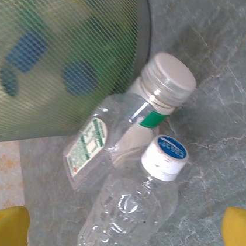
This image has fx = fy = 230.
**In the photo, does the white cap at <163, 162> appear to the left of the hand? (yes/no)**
No

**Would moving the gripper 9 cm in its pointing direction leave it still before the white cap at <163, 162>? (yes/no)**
No

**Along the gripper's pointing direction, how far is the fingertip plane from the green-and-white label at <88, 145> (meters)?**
0.119 m

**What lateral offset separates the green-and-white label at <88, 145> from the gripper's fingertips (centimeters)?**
Left by 3.5 cm

